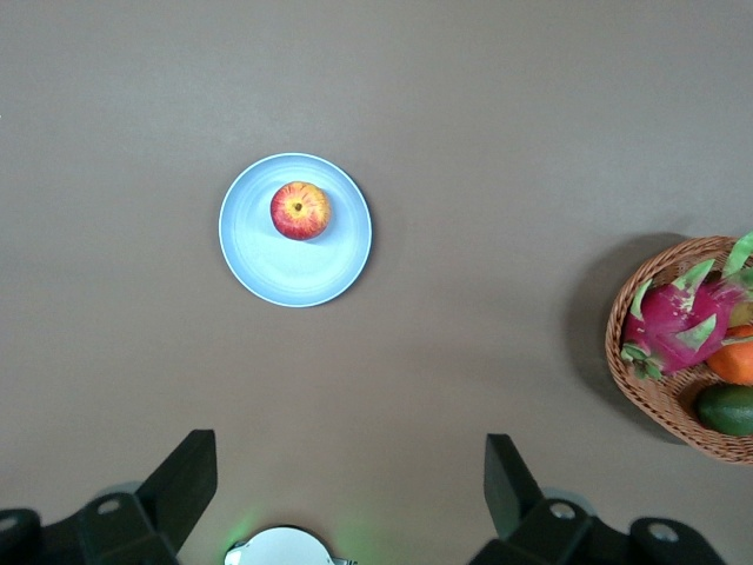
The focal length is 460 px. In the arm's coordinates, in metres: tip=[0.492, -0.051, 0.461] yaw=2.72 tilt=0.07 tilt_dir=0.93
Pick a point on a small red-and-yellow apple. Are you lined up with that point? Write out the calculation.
Small red-and-yellow apple: pixel (299, 208)
Going straight down, the gripper lands at: (377, 281)
Offset right in the picture: about -0.089 m
Offset up in the picture: about 0.098 m
Picture right, in the arm's axes = (cos(yaw), sin(yaw)) = (cos(2.72), sin(2.72)) = (-0.912, 0.409)
Picture up, in the arm's axes = (-sin(yaw), cos(yaw)) = (-0.409, -0.912)
Move = offset right * picture right + offset up * picture up = -0.089 * (-0.912, 0.409) + 0.098 * (-0.409, -0.912) = (0.041, -0.126) m
Target = tip + move = (0.492, -0.051) + (0.041, -0.126) = (0.533, -0.177) m
Length of the move = sqrt(0.041^2 + (-0.126)^2) = 0.133 m
Lined up (within 0.02 m)? 0.133 >= 0.02, so no
